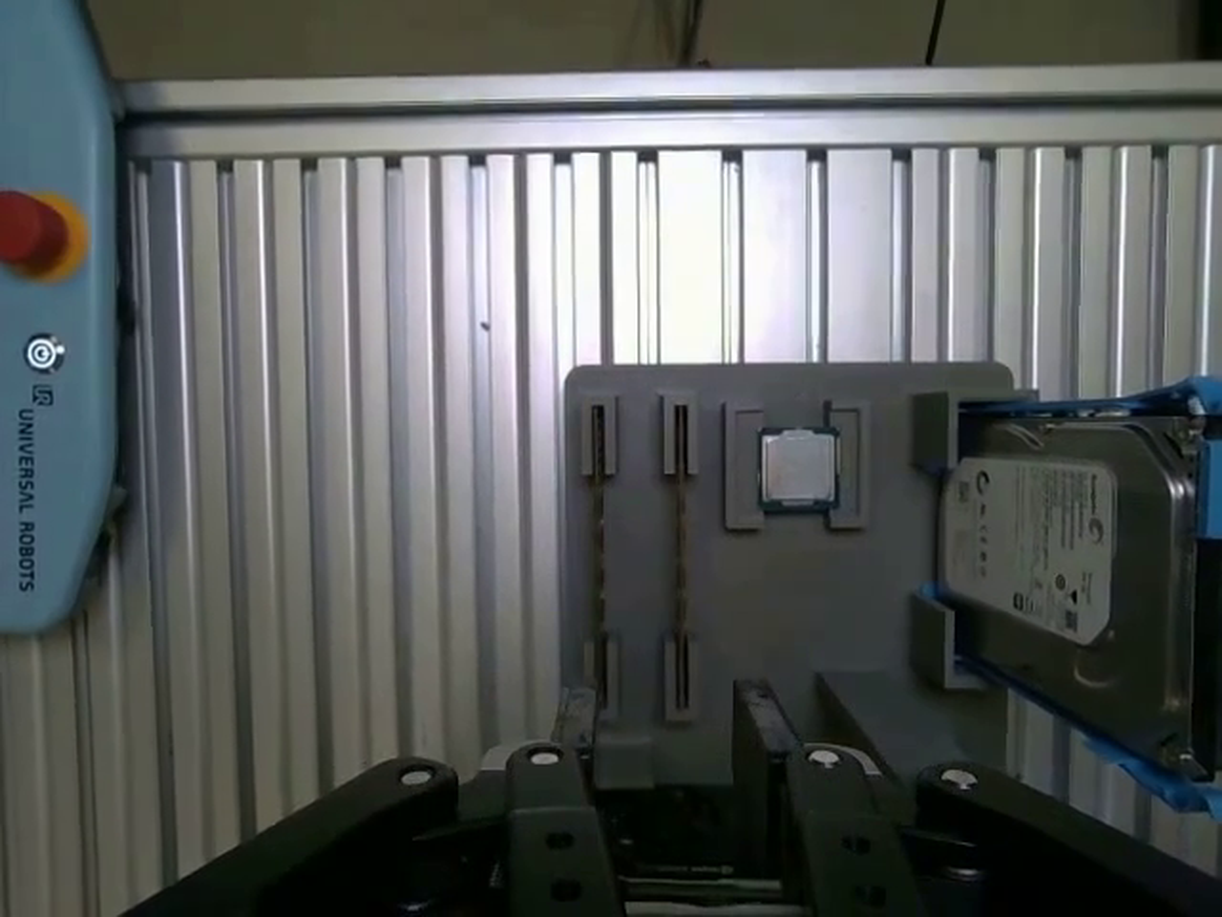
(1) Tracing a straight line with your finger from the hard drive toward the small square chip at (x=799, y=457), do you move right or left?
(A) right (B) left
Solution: B
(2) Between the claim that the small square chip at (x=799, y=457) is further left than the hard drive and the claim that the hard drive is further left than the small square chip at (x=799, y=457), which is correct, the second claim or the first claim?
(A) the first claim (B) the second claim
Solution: A
